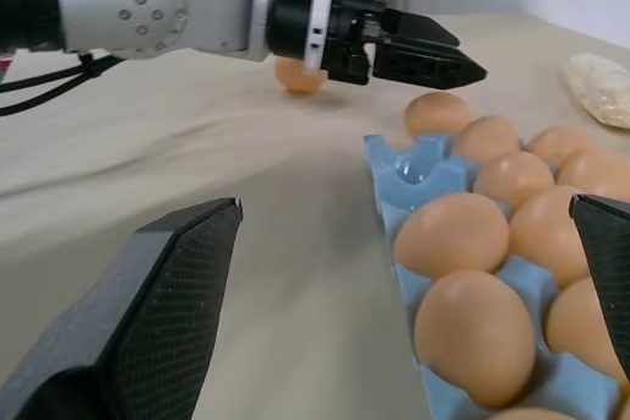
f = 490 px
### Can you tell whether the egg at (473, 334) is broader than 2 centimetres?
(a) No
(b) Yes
b

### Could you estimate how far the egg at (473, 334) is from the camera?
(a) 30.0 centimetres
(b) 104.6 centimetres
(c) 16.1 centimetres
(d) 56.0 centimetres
c

